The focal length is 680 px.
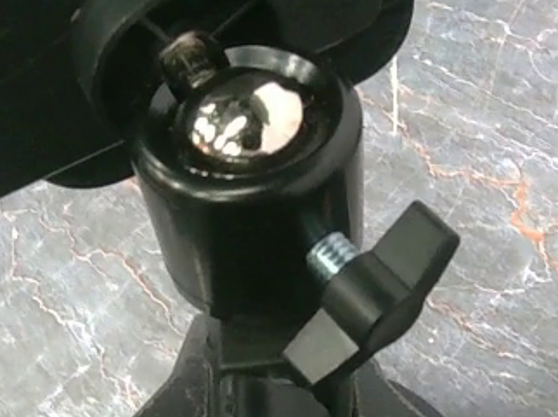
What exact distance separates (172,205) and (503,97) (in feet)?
0.88

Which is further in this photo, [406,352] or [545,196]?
[545,196]

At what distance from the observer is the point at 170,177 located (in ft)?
0.26

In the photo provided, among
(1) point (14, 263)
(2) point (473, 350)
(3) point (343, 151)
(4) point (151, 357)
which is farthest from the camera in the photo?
(1) point (14, 263)

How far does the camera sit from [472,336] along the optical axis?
0.25m

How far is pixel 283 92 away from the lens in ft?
0.26

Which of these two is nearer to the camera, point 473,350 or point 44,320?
point 473,350

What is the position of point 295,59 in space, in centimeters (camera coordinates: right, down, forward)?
(0.2, -1.8, 8.3)

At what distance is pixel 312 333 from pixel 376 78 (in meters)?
0.27

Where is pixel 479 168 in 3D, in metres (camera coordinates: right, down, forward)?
(0.087, -0.017, 0.293)

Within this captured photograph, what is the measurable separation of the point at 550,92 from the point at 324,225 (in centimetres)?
26.4

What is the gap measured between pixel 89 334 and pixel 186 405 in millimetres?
190

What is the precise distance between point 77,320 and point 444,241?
22.7 cm

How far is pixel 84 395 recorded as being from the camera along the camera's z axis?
0.26 metres

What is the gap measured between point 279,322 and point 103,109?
3.9 cm

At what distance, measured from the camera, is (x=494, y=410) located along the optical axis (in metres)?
0.23

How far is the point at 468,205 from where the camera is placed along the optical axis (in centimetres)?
28.2

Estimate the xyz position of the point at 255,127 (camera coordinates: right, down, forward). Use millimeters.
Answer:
(-3, -9, 79)

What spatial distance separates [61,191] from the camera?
1.071 ft

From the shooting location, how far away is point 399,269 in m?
0.08

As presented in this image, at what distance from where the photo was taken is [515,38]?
0.34 meters

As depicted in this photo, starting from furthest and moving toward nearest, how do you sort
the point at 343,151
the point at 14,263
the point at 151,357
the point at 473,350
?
1. the point at 14,263
2. the point at 151,357
3. the point at 473,350
4. the point at 343,151

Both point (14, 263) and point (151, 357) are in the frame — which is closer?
point (151, 357)
